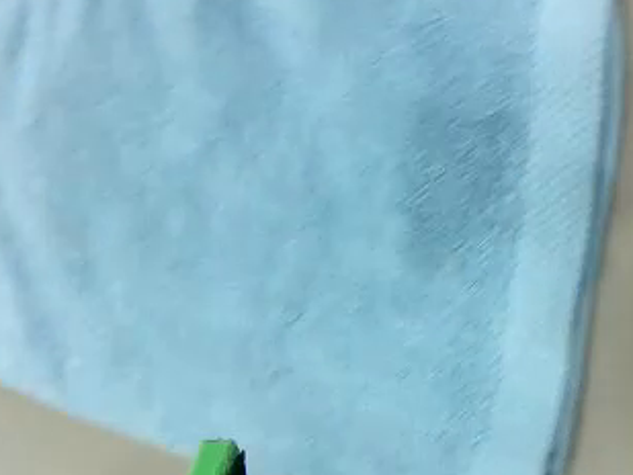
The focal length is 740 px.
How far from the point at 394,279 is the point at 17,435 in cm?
20.9

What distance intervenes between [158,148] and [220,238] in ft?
0.12

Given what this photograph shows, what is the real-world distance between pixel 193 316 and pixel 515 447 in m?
0.11

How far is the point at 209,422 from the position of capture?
0.820ft

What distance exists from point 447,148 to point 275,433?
0.11m

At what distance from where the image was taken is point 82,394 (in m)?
0.28

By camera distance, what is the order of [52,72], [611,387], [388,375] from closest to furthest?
[611,387] → [388,375] → [52,72]

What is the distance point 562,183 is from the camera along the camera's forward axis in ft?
0.60

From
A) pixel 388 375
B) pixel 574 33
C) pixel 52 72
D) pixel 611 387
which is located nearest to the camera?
pixel 574 33

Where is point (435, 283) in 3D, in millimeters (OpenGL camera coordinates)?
(33, -13, -208)

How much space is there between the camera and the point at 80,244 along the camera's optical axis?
0.27 metres

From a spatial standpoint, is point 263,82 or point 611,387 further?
point 263,82

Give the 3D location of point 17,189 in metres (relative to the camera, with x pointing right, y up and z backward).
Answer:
(-0.119, 0.019, -0.280)

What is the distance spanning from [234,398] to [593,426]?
116 mm

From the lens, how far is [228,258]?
239mm

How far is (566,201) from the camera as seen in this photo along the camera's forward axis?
182 mm

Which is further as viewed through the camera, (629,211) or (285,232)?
(285,232)

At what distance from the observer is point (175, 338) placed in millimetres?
254

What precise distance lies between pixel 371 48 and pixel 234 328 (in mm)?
100

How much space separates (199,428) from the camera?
252 mm

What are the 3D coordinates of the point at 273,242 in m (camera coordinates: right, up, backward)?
(-0.013, -0.002, -0.230)

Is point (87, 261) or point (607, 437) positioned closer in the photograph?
point (607, 437)

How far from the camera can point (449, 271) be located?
8.09 inches
